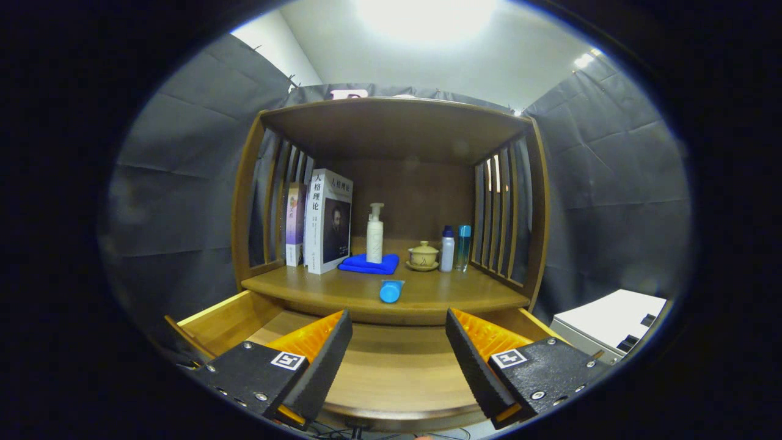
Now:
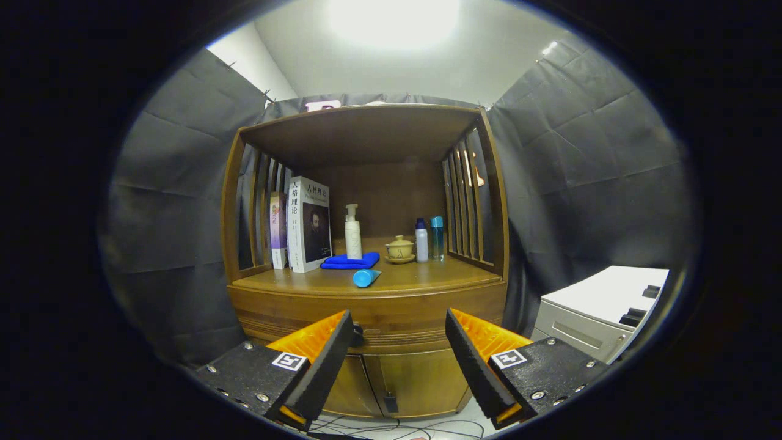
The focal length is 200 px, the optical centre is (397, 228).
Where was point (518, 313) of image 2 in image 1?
hidden
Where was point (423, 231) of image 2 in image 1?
[450, 239]
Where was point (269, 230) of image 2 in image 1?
[285, 224]
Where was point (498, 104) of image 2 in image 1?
[529, 109]
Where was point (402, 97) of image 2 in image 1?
[432, 93]
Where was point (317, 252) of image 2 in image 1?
[335, 252]
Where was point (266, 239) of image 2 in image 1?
[280, 233]
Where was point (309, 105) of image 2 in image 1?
[335, 92]
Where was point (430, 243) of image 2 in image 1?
[455, 253]
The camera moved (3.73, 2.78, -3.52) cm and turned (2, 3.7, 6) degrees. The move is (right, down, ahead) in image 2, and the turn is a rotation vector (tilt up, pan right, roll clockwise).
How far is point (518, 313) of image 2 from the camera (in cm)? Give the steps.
Match in image 1: hidden, so can't triangulate
Depth ≈ 101.1 cm
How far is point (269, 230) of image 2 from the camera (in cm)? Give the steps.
Match in image 1: (285, 224)
Lens distortion: too large to triangulate
Depth ≈ 47.4 cm
